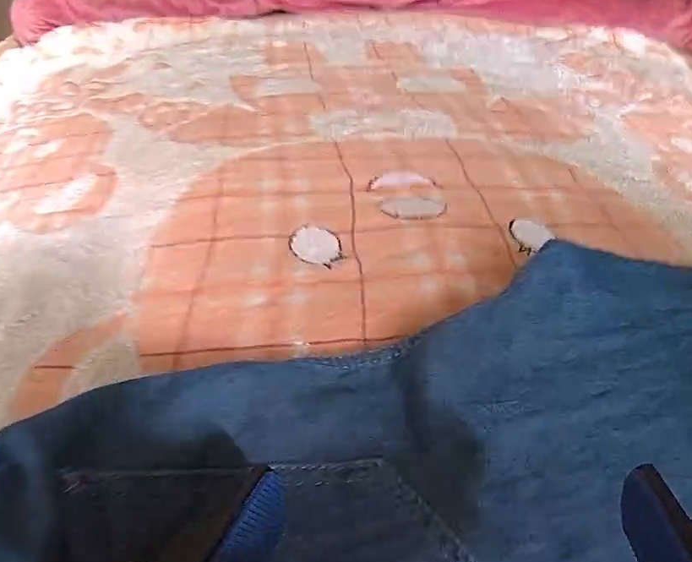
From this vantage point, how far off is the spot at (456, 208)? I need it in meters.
0.285 m
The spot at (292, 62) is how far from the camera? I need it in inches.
19.3 in
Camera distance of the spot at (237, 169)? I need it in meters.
0.320 m
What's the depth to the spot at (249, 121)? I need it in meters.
0.377 m
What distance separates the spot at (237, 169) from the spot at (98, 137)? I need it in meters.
0.150 m
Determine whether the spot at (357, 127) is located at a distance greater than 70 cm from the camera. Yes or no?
No
